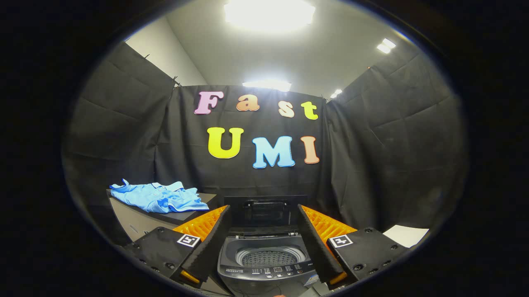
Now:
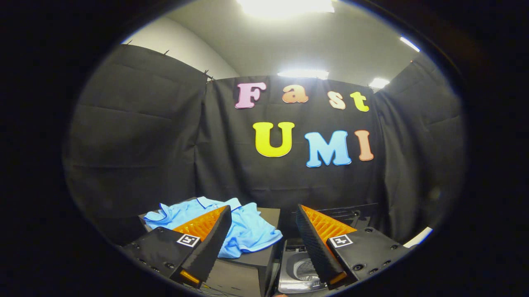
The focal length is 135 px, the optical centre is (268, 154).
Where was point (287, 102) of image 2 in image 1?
[239, 110]
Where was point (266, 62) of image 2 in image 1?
[233, 71]
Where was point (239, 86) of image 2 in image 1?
[201, 93]
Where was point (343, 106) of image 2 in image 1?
[291, 114]
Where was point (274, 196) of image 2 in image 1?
[223, 194]
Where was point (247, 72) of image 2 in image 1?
[213, 80]
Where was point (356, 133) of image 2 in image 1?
[302, 138]
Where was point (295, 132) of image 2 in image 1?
[244, 137]
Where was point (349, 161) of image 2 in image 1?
[292, 163]
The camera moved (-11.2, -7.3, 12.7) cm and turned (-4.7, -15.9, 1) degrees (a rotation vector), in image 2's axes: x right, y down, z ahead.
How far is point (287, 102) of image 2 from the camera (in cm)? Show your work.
In image 1: (239, 110)
Lens distortion: too large to triangulate
Depth by eye ≈ 112.9 cm
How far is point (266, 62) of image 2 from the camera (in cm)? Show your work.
In image 1: (233, 71)
Lens distortion: too large to triangulate
Depth by eye ≈ 210.4 cm
